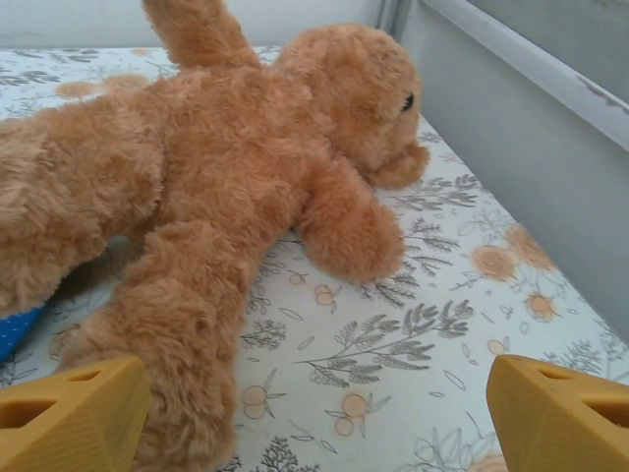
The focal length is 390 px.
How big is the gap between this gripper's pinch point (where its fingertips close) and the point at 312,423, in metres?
0.10

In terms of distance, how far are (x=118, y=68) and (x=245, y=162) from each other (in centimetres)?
25.6

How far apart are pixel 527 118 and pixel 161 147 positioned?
1.191 ft

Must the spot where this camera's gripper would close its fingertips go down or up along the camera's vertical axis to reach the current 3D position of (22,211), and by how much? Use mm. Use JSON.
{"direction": "up", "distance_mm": 41}

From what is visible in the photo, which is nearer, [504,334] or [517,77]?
[504,334]

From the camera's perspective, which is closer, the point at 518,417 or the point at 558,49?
the point at 518,417

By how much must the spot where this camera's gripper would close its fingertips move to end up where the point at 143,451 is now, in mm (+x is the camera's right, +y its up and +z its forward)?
(-50, -28, 17)

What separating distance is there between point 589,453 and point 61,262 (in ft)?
0.50

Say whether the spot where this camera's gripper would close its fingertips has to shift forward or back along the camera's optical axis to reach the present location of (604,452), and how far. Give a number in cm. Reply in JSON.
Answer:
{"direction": "back", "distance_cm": 3.5}

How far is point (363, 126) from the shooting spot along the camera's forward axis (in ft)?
0.79

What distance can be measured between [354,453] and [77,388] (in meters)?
0.13

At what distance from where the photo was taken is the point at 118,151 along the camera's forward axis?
0.508 feet

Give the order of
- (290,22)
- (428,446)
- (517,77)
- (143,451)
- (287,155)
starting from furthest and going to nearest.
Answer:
(290,22) → (517,77) → (287,155) → (428,446) → (143,451)

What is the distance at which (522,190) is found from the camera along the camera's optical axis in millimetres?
397

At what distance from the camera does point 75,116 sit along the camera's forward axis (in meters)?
0.15

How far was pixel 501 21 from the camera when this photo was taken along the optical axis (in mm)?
411

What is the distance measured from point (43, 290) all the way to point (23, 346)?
7.7 cm

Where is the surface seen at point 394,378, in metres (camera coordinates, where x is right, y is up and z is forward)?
(0.040, -0.072, 0.196)

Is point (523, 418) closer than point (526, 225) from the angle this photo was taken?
Yes

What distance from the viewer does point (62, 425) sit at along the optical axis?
65 millimetres

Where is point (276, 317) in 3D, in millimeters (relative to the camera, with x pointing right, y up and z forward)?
(-21, -44, 211)

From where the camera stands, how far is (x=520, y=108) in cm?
39.3

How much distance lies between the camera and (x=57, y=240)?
128mm

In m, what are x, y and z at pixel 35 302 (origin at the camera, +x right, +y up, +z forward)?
(-0.094, -0.023, 0.129)

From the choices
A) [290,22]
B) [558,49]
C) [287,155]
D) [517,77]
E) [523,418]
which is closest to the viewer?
[523,418]

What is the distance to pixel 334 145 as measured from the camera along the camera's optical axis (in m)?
0.24

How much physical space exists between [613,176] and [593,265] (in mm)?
78
